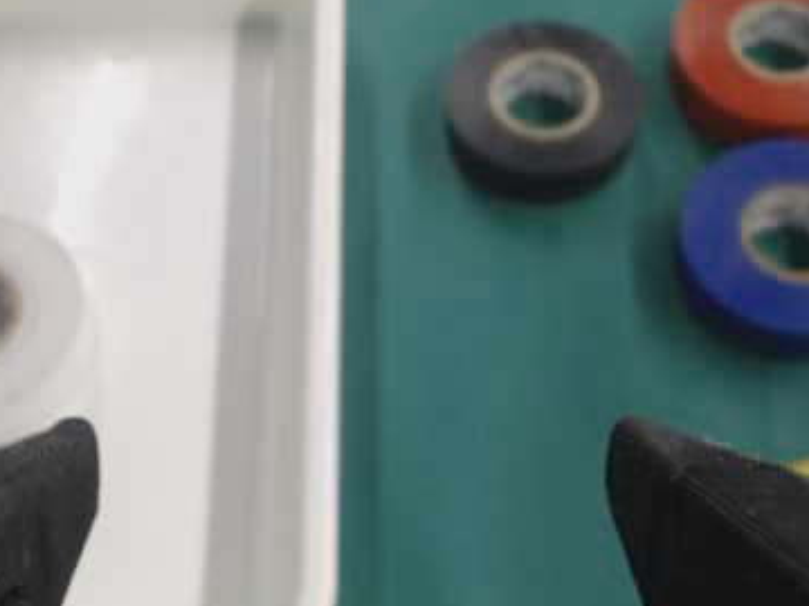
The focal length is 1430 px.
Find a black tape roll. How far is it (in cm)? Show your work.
Location: (542, 97)
Edges: (448, 111), (639, 111)
Size in pixels = 639 - 448 = 191 px
Physical size: about 6.4 cm
Distance from the camera = focal length * physical size / size in pixels = 1430 * 6.4 / 191 = 47.9 cm
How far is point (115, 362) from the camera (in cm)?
46.5
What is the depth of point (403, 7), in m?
0.531
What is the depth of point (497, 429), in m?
0.450
